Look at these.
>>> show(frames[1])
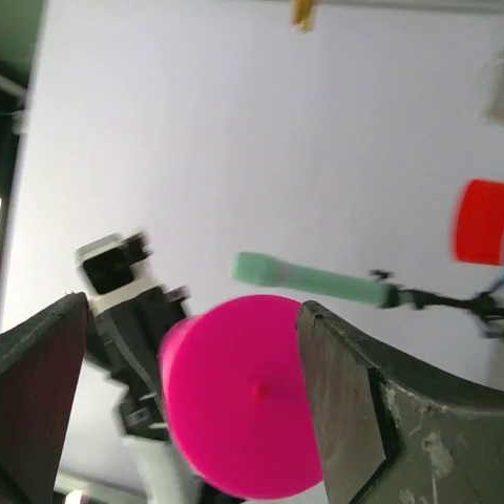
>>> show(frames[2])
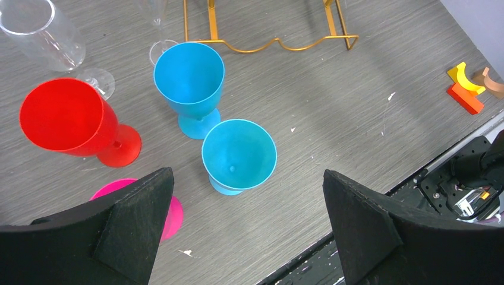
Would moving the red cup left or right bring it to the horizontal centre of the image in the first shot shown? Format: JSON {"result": "left"}
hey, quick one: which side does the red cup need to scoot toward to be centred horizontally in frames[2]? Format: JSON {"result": "right"}
